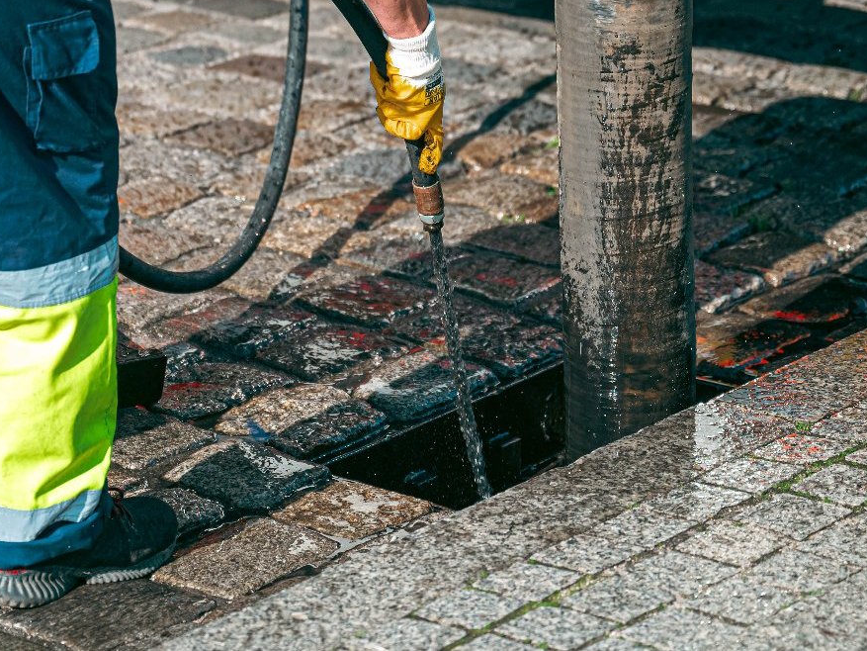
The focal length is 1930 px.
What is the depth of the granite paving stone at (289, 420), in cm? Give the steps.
Endpoints: (214, 426), (386, 425)
Actual span ~ 31.1 cm
Span in the image = sqrt((386 - 214)**2 + (426 - 425)**2) = 172 px
Distance from the camera = focal length * actual span / span in the image = 1930 * 31.1 / 172 = 349.0 cm
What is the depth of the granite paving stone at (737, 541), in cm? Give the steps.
Endpoints: (677, 547), (785, 543)
Actual span ~ 15.4 cm
Span in the image = sqrt((785 - 677)**2 + (547 - 543)**2) = 108 px
Distance from the camera = focal length * actual span / span in the image = 1930 * 15.4 / 108 = 275.2 cm
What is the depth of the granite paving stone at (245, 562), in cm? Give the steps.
Endpoints: (153, 578), (339, 544)
Actual span ~ 29.0 cm
Span in the image = sqrt((339 - 153)**2 + (578 - 544)**2) = 189 px
Distance from the camera = focal length * actual span / span in the image = 1930 * 29.0 / 189 = 296.1 cm
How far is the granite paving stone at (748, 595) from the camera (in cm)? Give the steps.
Endpoints: (701, 611), (781, 573)
Actual span ~ 11.9 cm
Span in the image = sqrt((781 - 701)**2 + (611 - 573)**2) = 89 px
Distance from the camera = focal length * actual span / span in the image = 1930 * 11.9 / 89 = 258.1 cm
